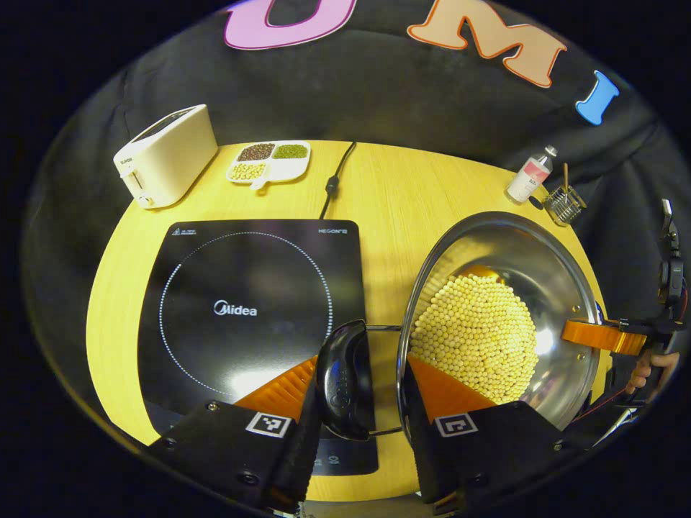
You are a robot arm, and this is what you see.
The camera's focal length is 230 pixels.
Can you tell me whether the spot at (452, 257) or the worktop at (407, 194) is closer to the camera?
The spot at (452, 257).
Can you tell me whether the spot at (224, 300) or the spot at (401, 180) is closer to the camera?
The spot at (224, 300).
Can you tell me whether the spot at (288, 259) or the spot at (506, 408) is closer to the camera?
The spot at (506, 408).
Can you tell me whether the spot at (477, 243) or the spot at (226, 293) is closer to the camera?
The spot at (477, 243).
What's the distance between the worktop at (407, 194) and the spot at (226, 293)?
Approximately 34.3 centimeters.
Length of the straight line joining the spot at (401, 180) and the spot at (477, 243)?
Approximately 28.8 centimeters.
